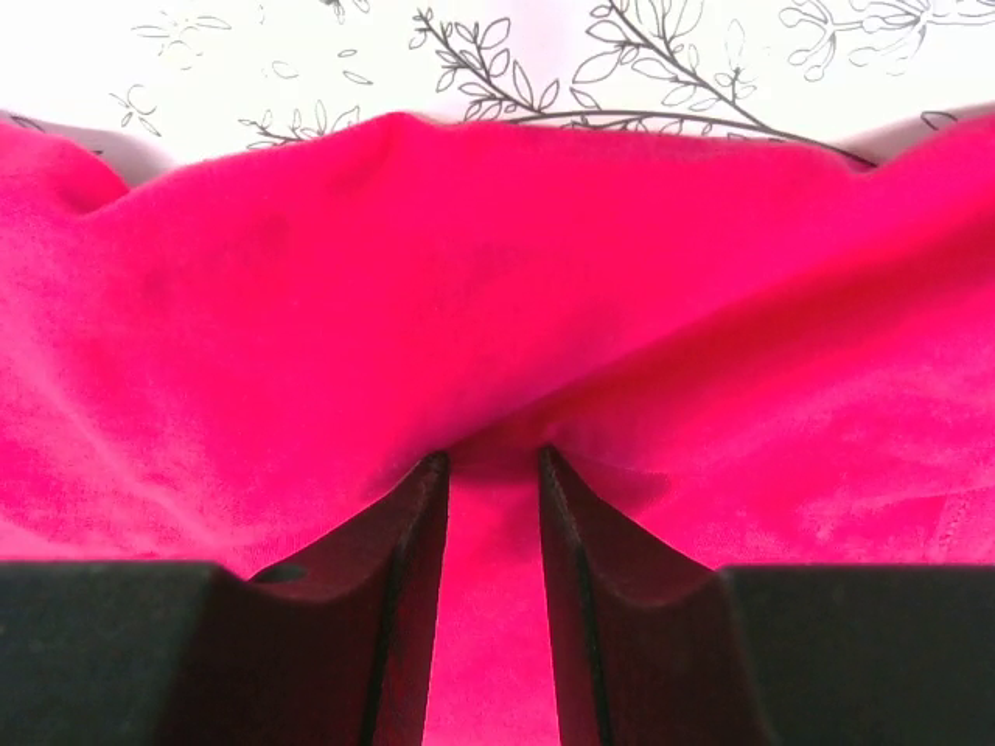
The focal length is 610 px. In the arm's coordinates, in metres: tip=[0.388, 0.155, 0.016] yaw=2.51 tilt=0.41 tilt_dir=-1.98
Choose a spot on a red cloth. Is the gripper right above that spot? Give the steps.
Red cloth: pixel (740, 327)
Going straight down, the gripper lands at: (492, 458)
Offset right in the image ≈ 0.052 m
Offset up in the image ≈ 0.037 m
Image right, in the arm's axes = (cos(yaw), sin(yaw)) = (cos(2.51), sin(2.51)) = (-0.807, 0.590)
Image up, in the arm's axes = (-sin(yaw), cos(yaw)) = (-0.590, -0.807)
Move = offset right × image right + offset up × image up = 0.052 × (-0.807, 0.590) + 0.037 × (-0.590, -0.807) = (-0.064, 0.001) m
New position = tip + move = (0.388, 0.155) + (-0.064, 0.001) = (0.324, 0.156) m
Distance to move = √((-0.064)² + 0.001²) = 0.064 m
Lined up (within 0.02 m)? 0.064 ≥ 0.02, so no
